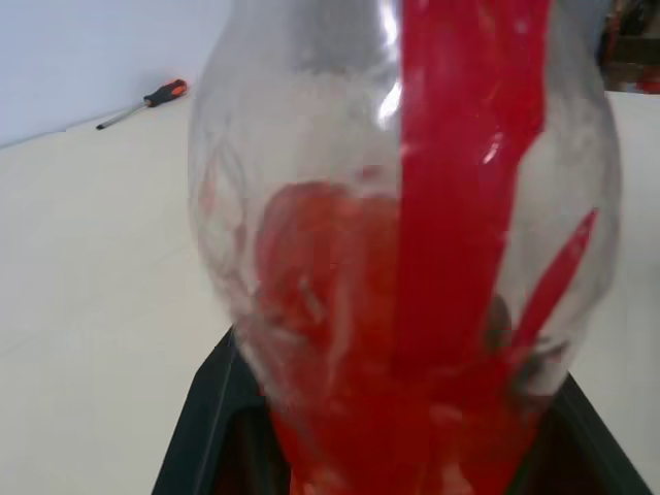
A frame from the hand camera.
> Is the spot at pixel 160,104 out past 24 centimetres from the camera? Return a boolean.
True
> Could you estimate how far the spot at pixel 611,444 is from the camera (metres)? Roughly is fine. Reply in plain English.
The spot at pixel 611,444 sits 0.06 metres from the camera.
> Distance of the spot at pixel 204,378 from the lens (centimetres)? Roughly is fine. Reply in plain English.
The camera is separated from the spot at pixel 204,378 by 7 centimetres.
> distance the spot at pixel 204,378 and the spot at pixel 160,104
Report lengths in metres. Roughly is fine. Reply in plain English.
From the spot at pixel 204,378 to the spot at pixel 160,104 it is 0.63 metres.
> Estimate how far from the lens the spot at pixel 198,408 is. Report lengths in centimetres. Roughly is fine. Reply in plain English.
The spot at pixel 198,408 appears at a camera distance of 6 centimetres.
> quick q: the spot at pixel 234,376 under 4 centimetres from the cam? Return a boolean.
False
